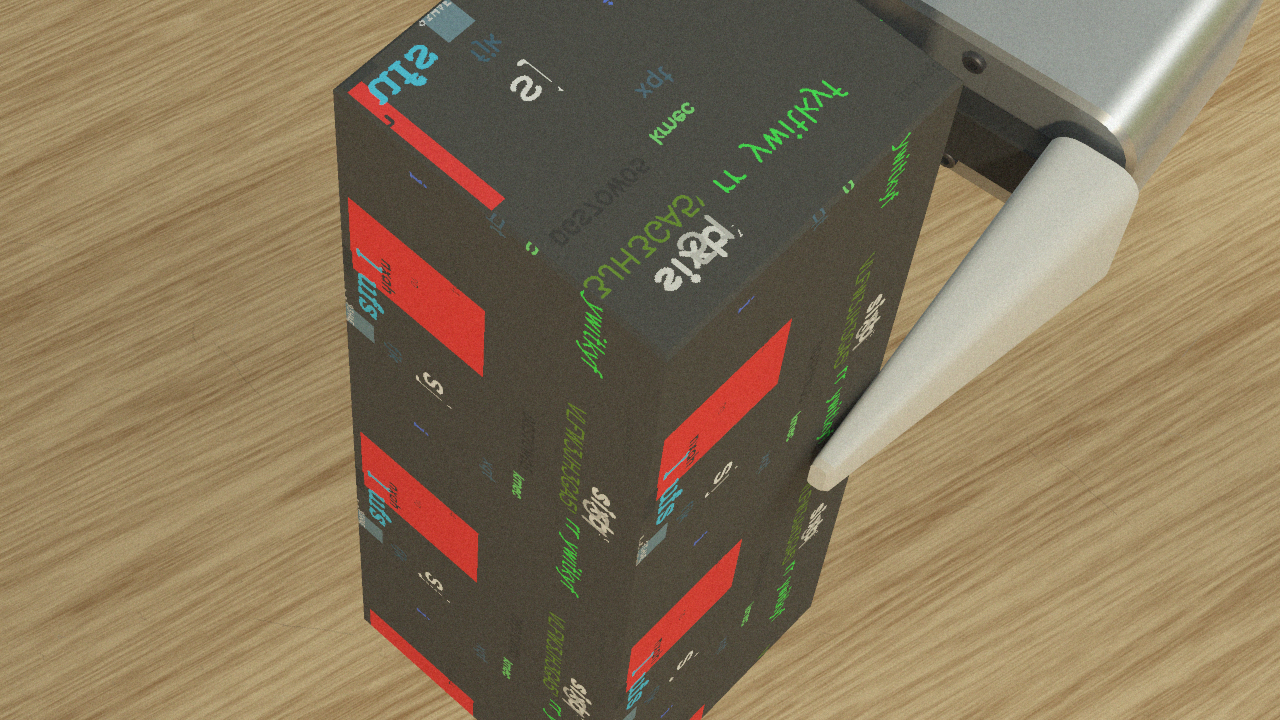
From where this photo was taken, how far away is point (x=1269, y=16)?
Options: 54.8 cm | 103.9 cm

103.9 cm

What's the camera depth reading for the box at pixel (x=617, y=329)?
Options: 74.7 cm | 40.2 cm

40.2 cm

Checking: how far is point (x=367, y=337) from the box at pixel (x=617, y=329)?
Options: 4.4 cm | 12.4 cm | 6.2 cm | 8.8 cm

8.8 cm

